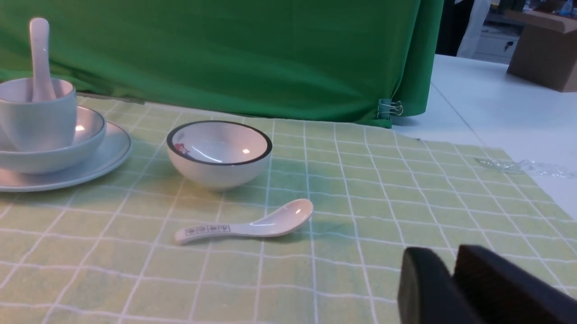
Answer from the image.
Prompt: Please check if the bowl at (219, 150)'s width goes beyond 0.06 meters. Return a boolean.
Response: true

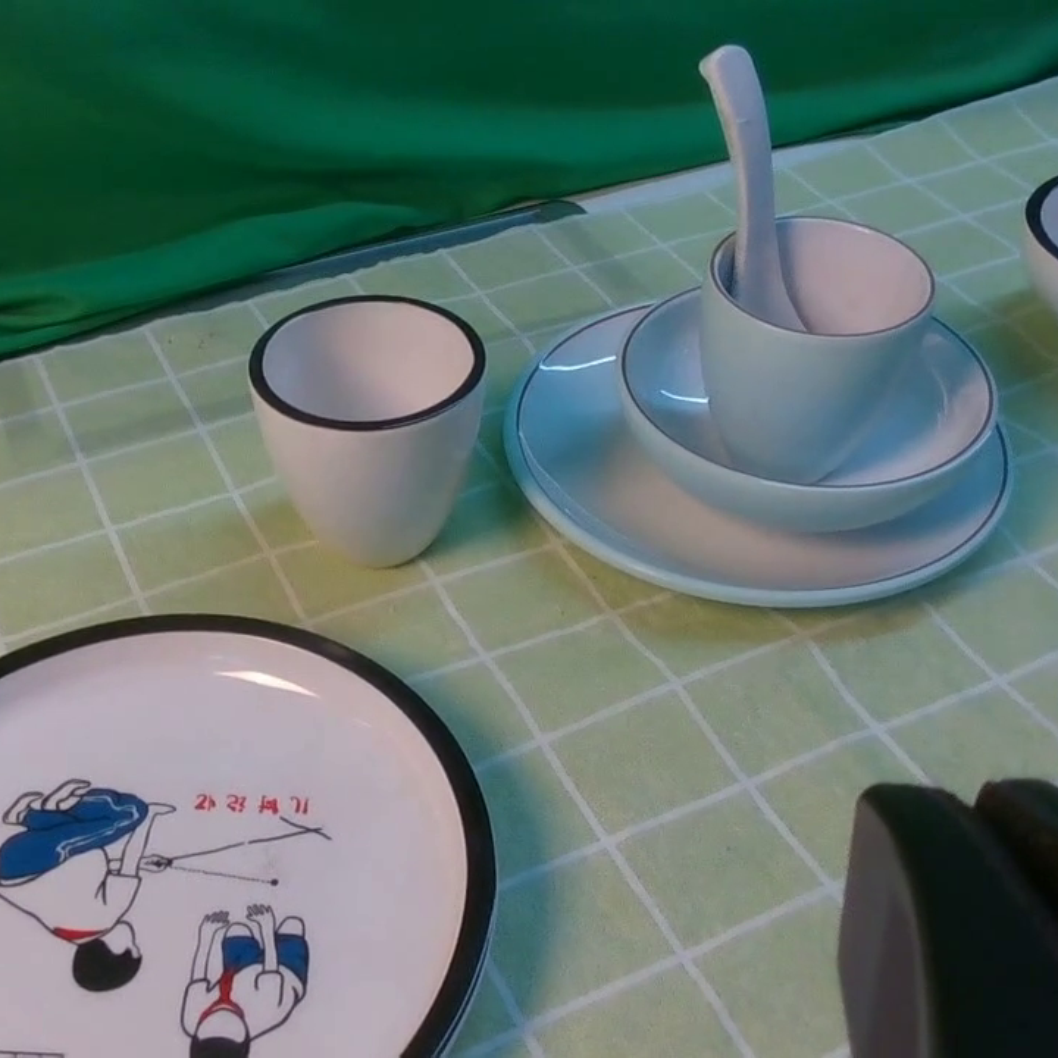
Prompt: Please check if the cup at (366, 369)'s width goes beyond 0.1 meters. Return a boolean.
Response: false

